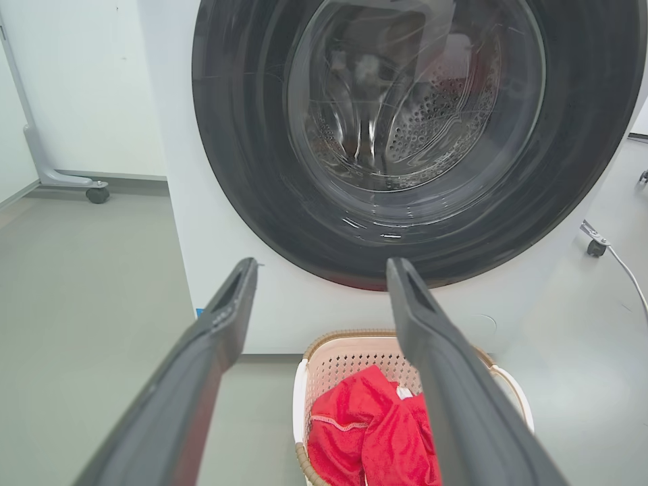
- sensor-to-pixel [410, 254] distance: 46.9 cm
- far object pixel [352, 43] vs the basket at [354, 352]: the basket at [354, 352]
- measured distance pixel [385, 339] to the basket at [354, 352]: 5.4 cm
- camera-to-pixel [363, 252] distance: 46.4 cm
- pixel [235, 444] distance from pixel [252, 354]: 16.7 cm
- more distant of pixel [235, 444] / pixel [493, 89]: pixel [235, 444]
